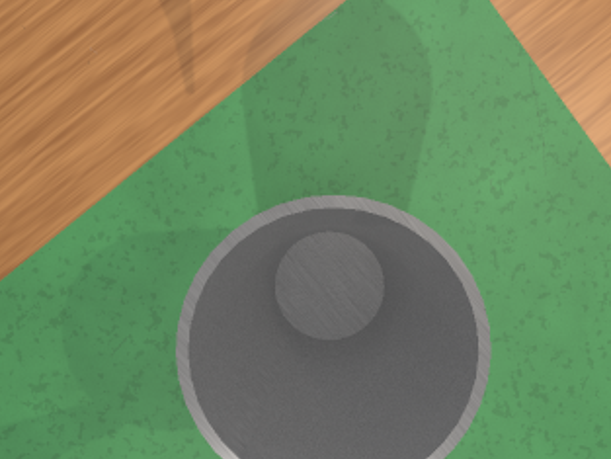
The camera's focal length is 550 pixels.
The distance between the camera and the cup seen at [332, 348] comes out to 23.0 centimeters.
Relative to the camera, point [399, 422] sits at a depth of 15.5 centimeters.
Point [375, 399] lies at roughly 17.6 centimeters from the camera.
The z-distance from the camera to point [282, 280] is 24.0 centimeters.
